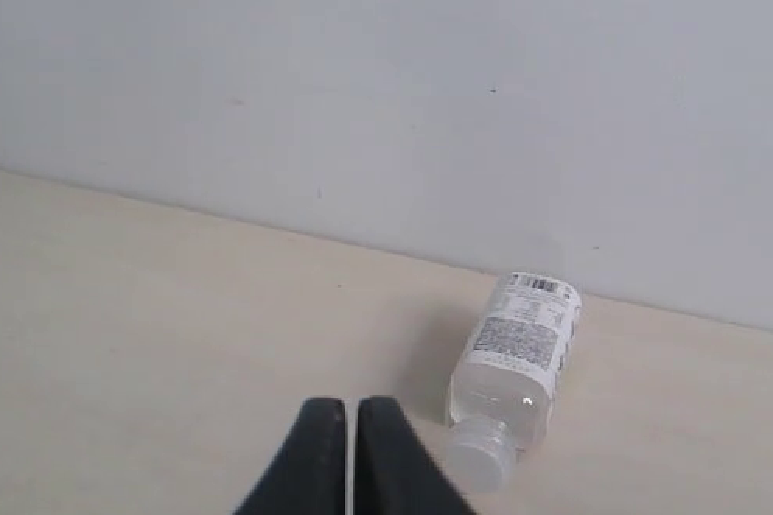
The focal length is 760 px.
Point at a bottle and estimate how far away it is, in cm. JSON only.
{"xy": [503, 380], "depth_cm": 46.9}
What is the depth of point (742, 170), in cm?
54.4
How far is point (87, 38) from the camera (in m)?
0.723
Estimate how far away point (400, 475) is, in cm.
9.1
